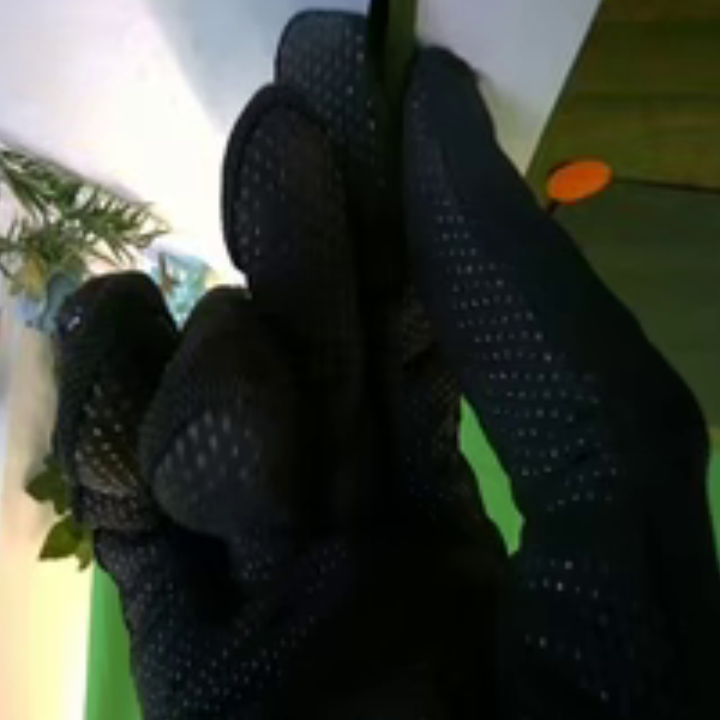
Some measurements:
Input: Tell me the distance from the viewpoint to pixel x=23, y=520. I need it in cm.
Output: 239.7
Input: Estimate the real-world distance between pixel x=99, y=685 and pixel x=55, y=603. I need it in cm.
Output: 234.4
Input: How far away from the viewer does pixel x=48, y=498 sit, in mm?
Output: 2525
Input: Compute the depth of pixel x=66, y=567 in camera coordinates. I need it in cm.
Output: 270.6
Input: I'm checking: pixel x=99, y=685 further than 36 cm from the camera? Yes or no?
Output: Yes.
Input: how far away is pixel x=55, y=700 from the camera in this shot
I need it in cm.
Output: 267.5
